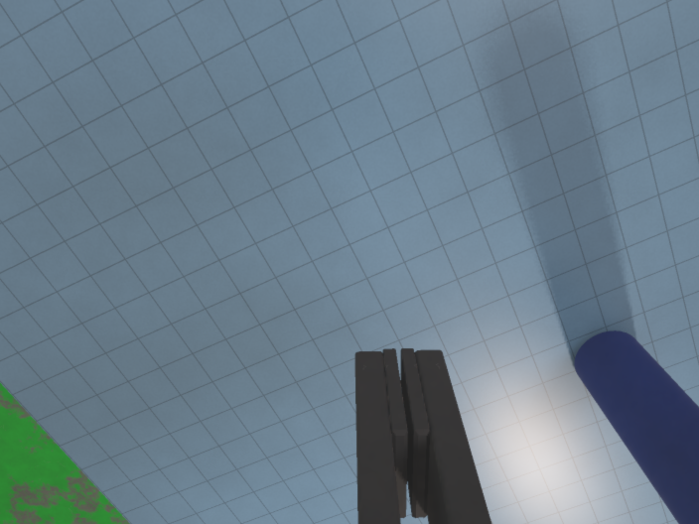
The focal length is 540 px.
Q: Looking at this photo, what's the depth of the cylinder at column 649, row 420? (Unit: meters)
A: 0.162
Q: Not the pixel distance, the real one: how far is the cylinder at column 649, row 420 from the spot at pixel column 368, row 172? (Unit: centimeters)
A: 11.4
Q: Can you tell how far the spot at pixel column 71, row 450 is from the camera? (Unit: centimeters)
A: 21.9
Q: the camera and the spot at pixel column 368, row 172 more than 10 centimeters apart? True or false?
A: true
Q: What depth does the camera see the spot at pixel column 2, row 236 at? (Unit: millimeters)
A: 181
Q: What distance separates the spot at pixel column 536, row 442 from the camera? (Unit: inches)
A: 8.8
